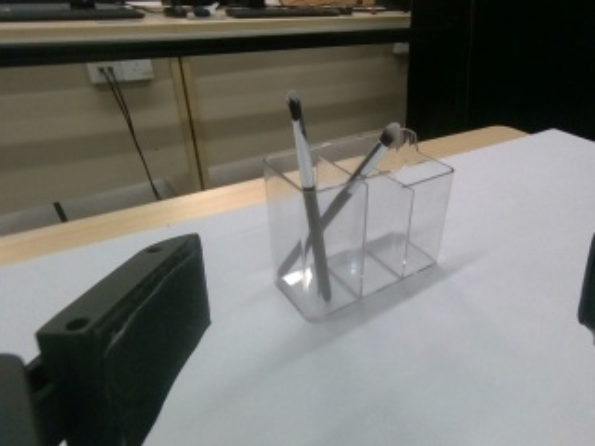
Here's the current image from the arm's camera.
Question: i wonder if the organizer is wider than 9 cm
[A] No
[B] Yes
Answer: B

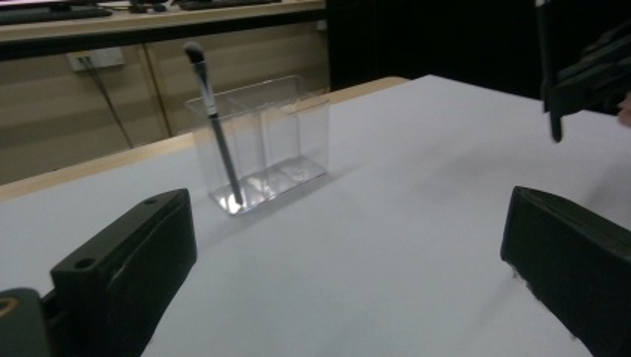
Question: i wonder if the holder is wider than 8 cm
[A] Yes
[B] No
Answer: A

